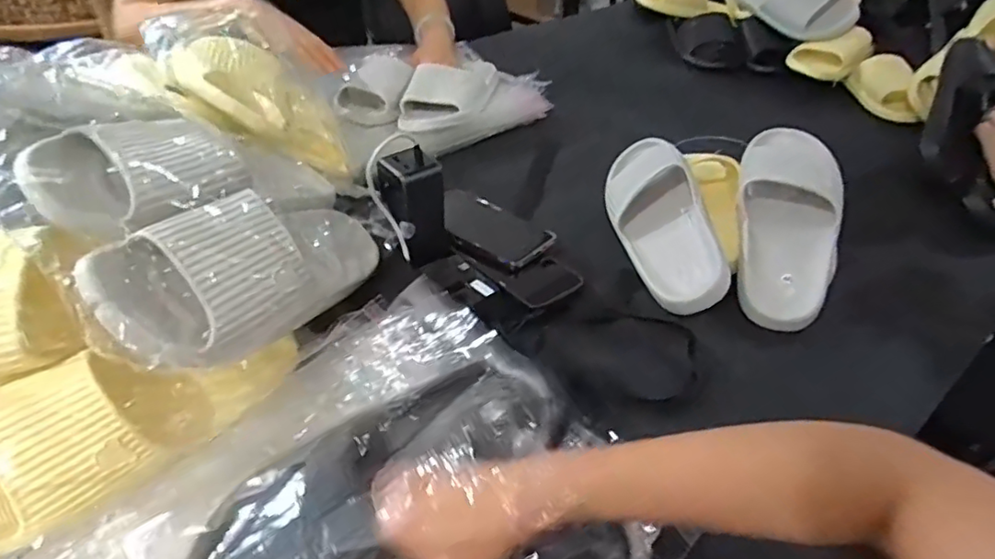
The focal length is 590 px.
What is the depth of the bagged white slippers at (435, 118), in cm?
92.1
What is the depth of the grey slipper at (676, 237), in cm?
67.0
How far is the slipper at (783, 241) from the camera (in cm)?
63.8
